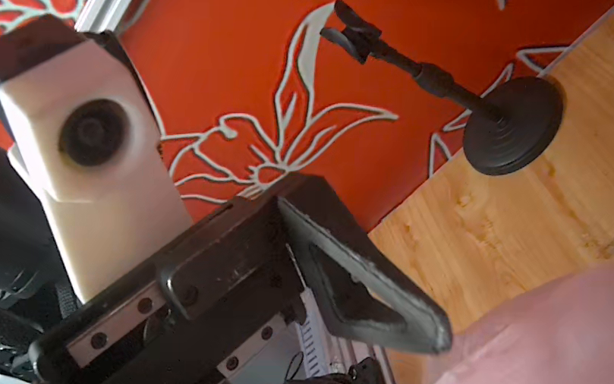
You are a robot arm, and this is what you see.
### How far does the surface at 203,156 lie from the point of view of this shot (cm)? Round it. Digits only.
68

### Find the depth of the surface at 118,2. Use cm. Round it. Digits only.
53

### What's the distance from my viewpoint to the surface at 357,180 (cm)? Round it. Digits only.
74

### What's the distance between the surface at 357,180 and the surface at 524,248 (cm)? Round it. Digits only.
26

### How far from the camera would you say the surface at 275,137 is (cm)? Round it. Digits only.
68

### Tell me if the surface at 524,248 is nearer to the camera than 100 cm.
yes

